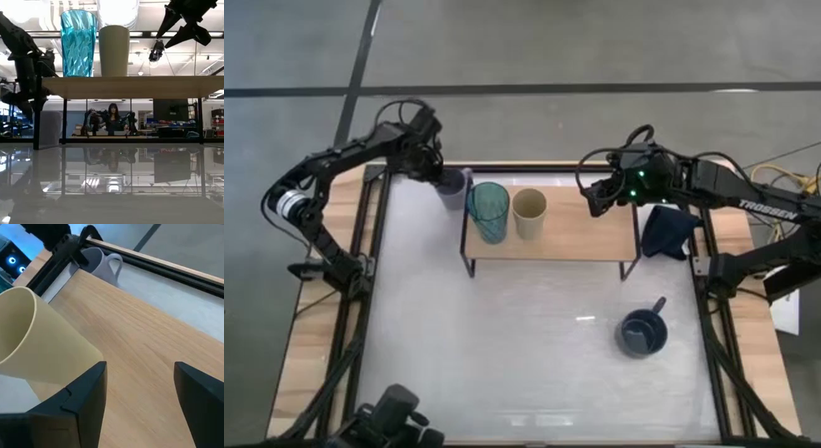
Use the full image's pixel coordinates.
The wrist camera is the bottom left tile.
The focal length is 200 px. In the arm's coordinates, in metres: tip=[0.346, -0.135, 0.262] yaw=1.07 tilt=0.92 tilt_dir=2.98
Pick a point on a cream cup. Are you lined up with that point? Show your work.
Cream cup: at (22, 342)
Spot straight below the gripper: (184, 405)
Error right in the image ≈ -0.088 m
Error up in the image ≈ 0.028 m
Image right, in the arm's axes = (cos(yaw), sin(yaw)) = (cos(1.07), sin(1.07)) = (0.480, 0.877)
Image up, in the arm's axes = (-sin(yaw), cos(yaw)) = (-0.877, 0.480)
Move = error right × image right + error up × image up = -0.088 × (0.480, 0.877) + 0.028 × (-0.877, 0.480) = (-0.067, -0.064) m
New position = tip + move = (0.346, -0.135) + (-0.067, -0.064) = (0.279, -0.199) m
Distance to move = √((-0.067)² + (-0.064)²) = 0.093 m
Lined up (within 0.02 m)? 0.093 ≥ 0.02, so no
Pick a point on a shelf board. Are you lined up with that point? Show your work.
Shelf board: at (177, 336)
Spot straight below the gripper: (184, 405)
Error right in the image ≈ 0.002 m
Error up in the image ≈ 0.079 m
Image right, in the arm's axes = (cos(yaw), sin(yaw)) = (cos(1.07), sin(1.07)) = (0.480, 0.877)
Image up, in the arm's axes = (-sin(yaw), cos(yaw)) = (-0.877, 0.480)
Move = error right × image right + error up × image up = 0.002 × (0.480, 0.877) + 0.079 × (-0.877, 0.480) = (-0.068, 0.040) m
New position = tip + move = (0.346, -0.135) + (-0.068, 0.040) = (0.278, -0.095) m
Distance to move = √((-0.068)² + 0.040²) = 0.079 m
Lined up (within 0.02 m)? 0.079 ≥ 0.02, so no
